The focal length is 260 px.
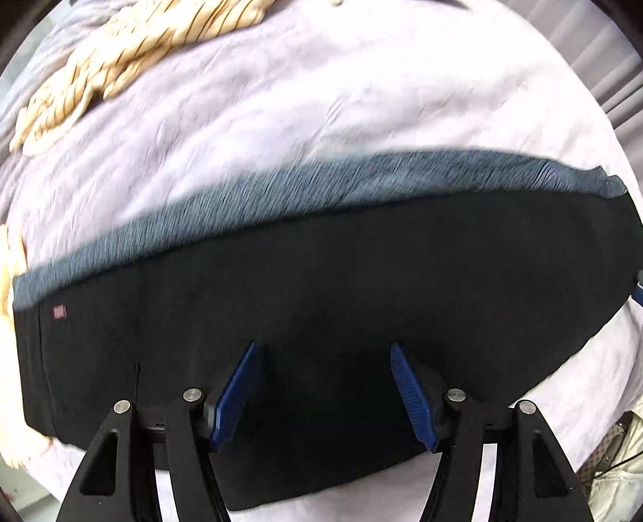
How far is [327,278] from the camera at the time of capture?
0.514ft

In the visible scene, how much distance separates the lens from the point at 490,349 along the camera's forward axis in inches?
4.60

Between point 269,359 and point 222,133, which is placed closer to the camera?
point 269,359

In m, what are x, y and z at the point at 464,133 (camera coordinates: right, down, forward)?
(0.144, -0.132, 0.208)

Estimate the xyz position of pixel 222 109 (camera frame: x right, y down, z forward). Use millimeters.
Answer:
(-99, -153, 210)

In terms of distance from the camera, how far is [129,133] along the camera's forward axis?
0.211m

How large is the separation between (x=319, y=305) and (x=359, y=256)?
1.55 inches

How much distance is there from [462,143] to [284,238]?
197mm

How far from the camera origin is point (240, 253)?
17.5cm

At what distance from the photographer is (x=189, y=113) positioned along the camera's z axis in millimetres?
210

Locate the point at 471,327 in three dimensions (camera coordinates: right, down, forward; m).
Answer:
(0.086, 0.036, 0.124)

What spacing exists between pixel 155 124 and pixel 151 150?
0.039 meters

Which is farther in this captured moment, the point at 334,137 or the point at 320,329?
the point at 334,137

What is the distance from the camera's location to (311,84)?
0.686 feet

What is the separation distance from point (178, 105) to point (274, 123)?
12.9cm

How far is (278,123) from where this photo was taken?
0.654 feet

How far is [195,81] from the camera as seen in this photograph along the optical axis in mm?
221

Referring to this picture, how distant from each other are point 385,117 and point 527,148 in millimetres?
183

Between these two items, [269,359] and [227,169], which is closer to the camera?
[269,359]

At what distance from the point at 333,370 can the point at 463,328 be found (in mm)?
78

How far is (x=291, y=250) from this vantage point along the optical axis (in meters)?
0.168
